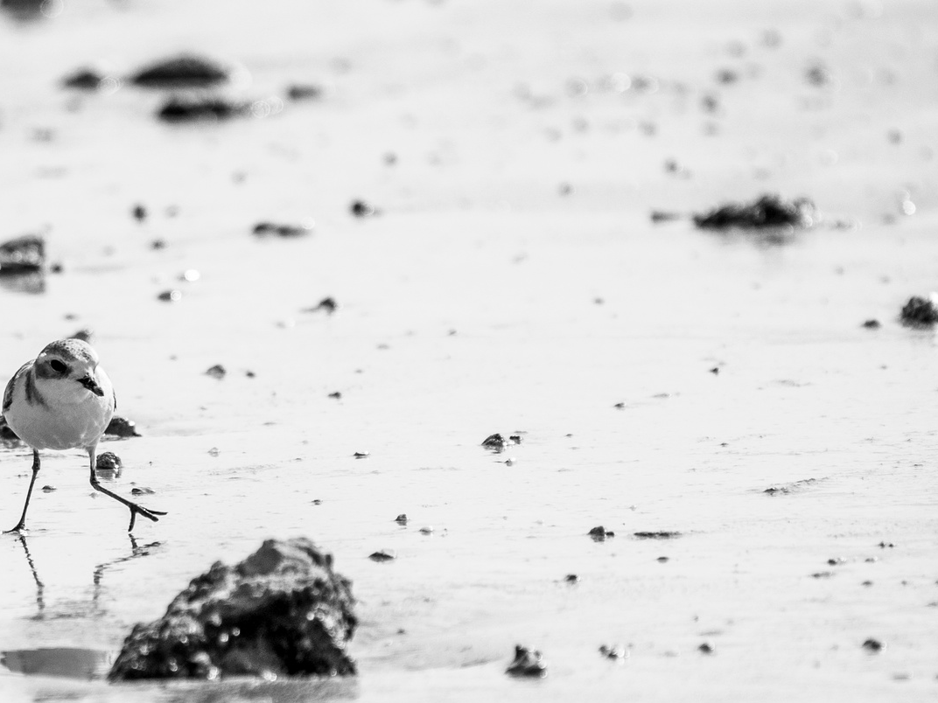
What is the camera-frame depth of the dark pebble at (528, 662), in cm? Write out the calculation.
Edges: (506, 669), (546, 669)
True span parallel to the image plane: about 13.5 cm
Span in the image = 546 - 506 = 40 px
Focal length: about 1940 px
Depth = focal length * true span / span in the image = 1940 * 13.5 / 40 = 654.8 cm
